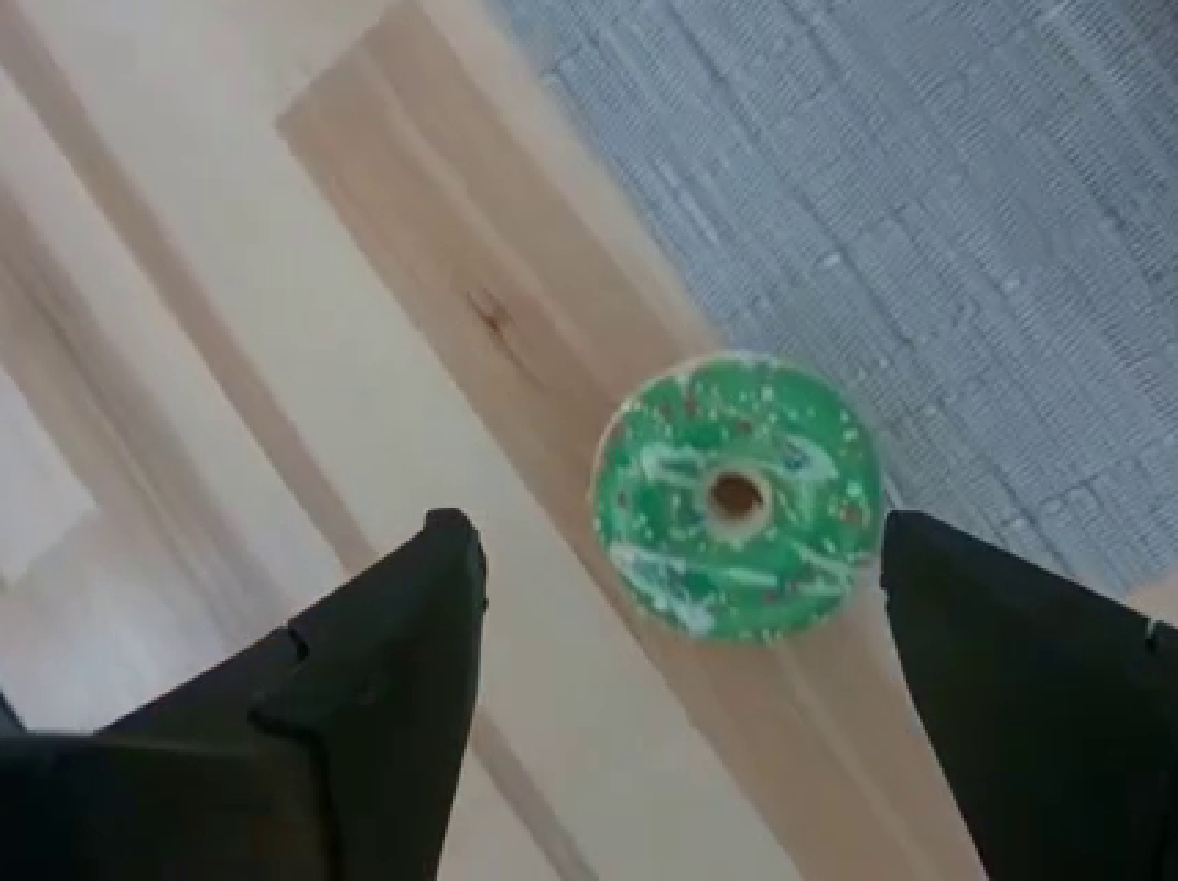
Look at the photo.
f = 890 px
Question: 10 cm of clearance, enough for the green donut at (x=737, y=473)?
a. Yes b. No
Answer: a. Yes

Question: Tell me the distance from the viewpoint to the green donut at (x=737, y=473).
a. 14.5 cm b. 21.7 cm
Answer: a. 14.5 cm

